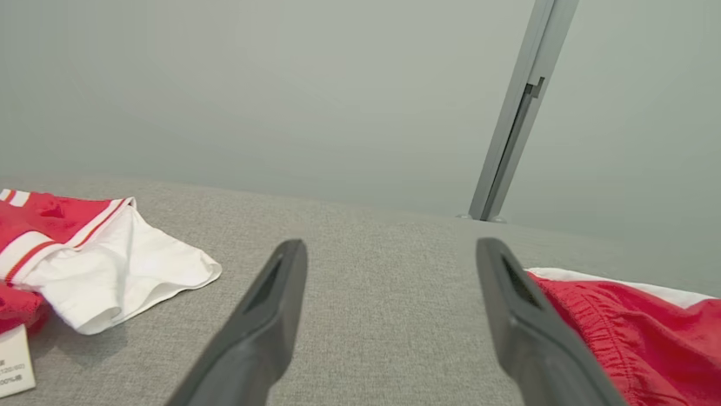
1. From where this photo was taken, how far away is the post at (532,80) (inches)?
About 27.0 inches from the camera.
2. Estimate depth: the surface at (143,201). In inches, please.
Estimated at 15.7 inches.
3. What is the distance between the post at (532,80) and the surface at (143,201), measured point to point (inches)?
It's about 23.2 inches.
4. Estimate, in the real 3D scene, the distance from the surface at (111,323) to the surface at (240,43). In inches, please.
That's roughly 19.5 inches.
5. Of the surface at (546,341) and the surface at (160,15), which lies nearer to the camera?
The surface at (546,341), by the look of it.
6. Compare the depth of the surface at (126,268) and the surface at (240,43); which is closer to the camera?
The surface at (126,268) is closer to the camera.
7. Which object, the surface at (111,323) or the surface at (291,12), has more distance to the camera?
My answer is the surface at (291,12).
